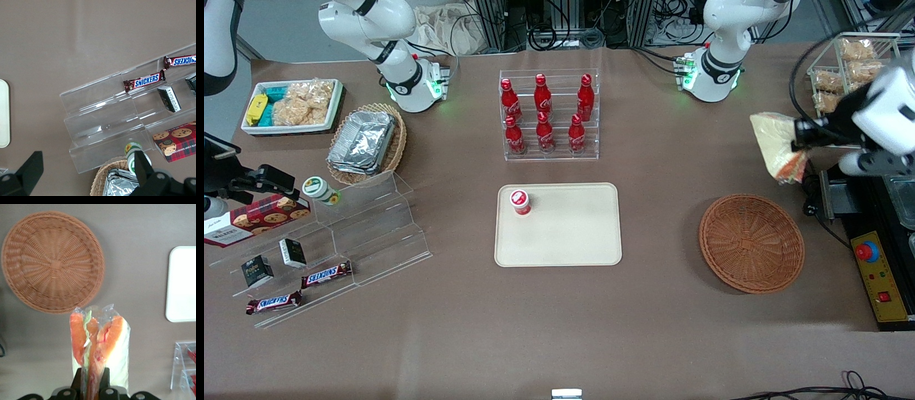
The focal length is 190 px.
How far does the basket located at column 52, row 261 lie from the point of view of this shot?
I'd estimate 615 mm.
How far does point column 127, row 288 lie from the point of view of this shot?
I'd estimate 653 mm.
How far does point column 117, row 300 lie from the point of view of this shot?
I'd estimate 665 mm.
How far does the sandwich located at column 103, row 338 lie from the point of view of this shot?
I'd estimate 168 mm.
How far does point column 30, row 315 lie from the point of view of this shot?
I'd estimate 680 mm.
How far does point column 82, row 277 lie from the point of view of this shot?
I'd estimate 628 mm.
